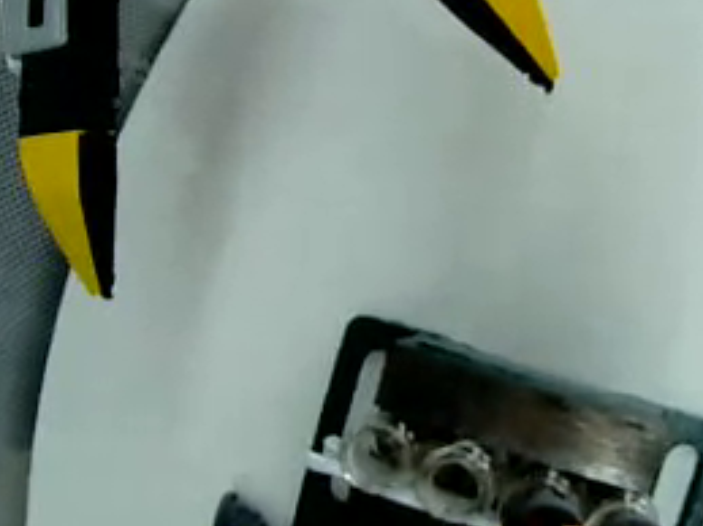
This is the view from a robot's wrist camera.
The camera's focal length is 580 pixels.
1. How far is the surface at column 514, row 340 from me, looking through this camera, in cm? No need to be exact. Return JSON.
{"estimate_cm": 19}
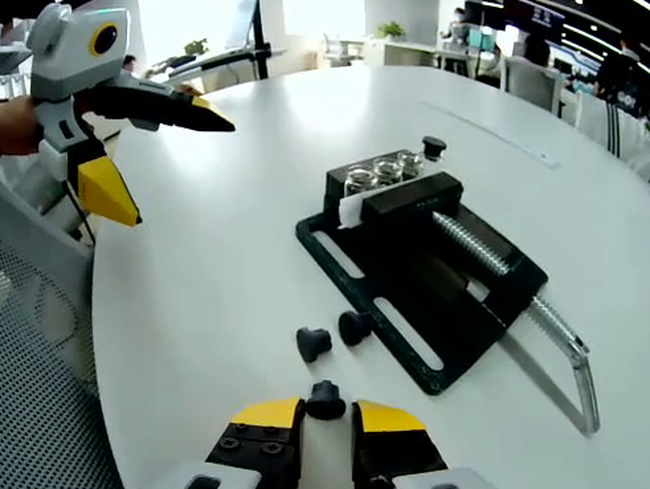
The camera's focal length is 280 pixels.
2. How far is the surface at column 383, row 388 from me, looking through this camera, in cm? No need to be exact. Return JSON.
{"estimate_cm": 13}
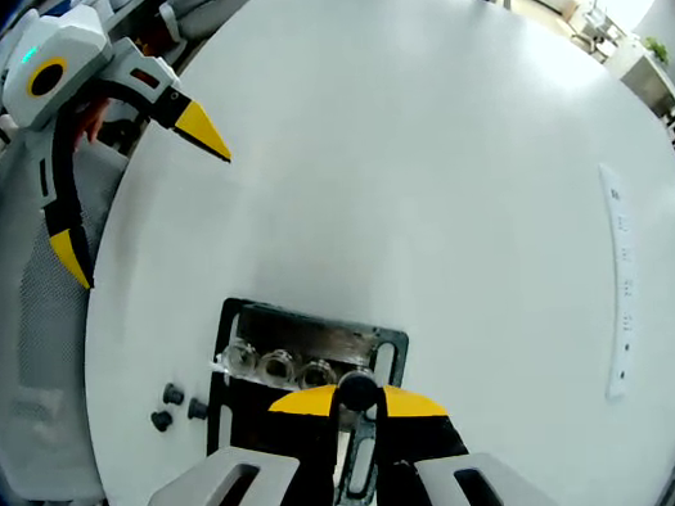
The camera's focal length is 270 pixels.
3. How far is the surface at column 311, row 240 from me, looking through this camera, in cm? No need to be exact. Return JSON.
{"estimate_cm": 21}
